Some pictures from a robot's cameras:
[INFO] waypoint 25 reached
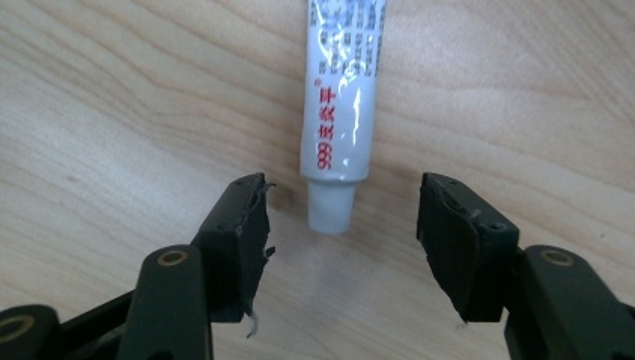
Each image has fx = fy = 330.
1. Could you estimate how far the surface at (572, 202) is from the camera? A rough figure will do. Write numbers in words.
Twelve centimetres.
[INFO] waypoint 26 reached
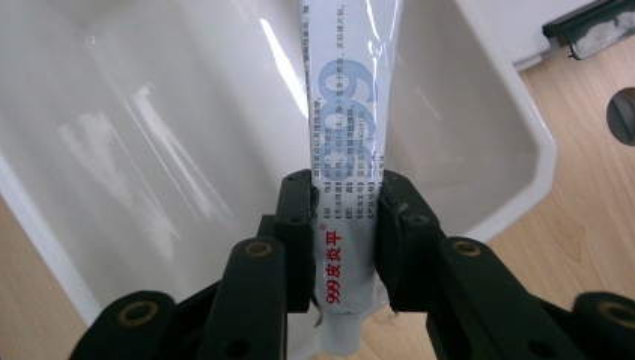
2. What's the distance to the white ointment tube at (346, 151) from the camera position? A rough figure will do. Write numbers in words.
Nine centimetres.
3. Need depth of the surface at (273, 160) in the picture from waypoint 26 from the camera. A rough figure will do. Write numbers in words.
Twenty-four centimetres.
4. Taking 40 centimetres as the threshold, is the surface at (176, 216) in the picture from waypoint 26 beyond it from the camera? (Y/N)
N.
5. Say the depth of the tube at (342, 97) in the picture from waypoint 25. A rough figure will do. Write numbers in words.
Nine centimetres.
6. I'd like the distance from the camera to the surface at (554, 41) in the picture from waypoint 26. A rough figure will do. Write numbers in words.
Twenty-four centimetres.
